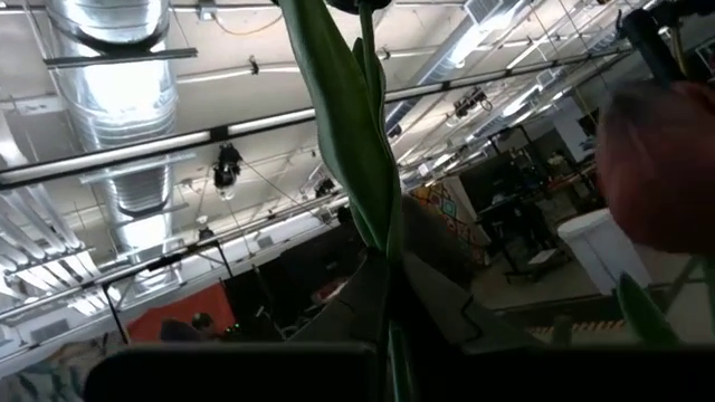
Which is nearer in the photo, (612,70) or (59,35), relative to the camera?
(59,35)

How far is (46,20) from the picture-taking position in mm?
1998

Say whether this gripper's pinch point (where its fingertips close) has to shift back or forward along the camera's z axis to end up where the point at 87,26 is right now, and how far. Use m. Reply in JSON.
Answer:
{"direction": "forward", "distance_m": 1.616}

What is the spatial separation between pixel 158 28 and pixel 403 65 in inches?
122.81

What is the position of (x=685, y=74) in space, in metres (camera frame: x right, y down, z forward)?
(0.779, -0.312, 0.860)

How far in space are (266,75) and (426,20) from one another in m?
1.85

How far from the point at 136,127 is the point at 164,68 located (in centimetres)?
53.6

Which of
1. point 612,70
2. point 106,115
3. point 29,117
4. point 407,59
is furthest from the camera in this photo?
point 612,70

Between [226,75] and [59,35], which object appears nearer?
[59,35]

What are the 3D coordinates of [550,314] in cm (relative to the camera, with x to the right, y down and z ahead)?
(156.4, 91.0, 296.7)

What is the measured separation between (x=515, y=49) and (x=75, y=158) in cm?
505.0

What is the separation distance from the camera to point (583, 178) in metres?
4.46

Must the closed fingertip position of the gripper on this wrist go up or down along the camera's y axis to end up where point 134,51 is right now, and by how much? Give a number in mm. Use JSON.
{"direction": "up", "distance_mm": 846}

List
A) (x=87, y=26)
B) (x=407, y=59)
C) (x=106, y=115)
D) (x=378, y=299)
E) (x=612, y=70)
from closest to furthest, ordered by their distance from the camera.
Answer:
(x=378, y=299) → (x=87, y=26) → (x=106, y=115) → (x=407, y=59) → (x=612, y=70)

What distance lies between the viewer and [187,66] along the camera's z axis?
2.90m

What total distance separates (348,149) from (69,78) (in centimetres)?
262.8

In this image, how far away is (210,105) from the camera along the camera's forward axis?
3382 millimetres

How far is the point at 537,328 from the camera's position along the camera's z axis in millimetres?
2848

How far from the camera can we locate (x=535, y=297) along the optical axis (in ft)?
11.31

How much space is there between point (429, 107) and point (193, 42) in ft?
11.48

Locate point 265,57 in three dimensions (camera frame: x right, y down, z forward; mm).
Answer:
(-871, -1340, 3288)

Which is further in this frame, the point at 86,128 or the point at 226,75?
the point at 226,75

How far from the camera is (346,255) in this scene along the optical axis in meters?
3.22

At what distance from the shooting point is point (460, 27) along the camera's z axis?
4.03 metres

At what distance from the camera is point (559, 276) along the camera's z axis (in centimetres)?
365.0

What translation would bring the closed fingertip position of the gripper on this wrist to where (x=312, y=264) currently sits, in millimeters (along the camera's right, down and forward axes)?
(-429, 497, 3016)

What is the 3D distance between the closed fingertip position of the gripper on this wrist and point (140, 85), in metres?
2.57
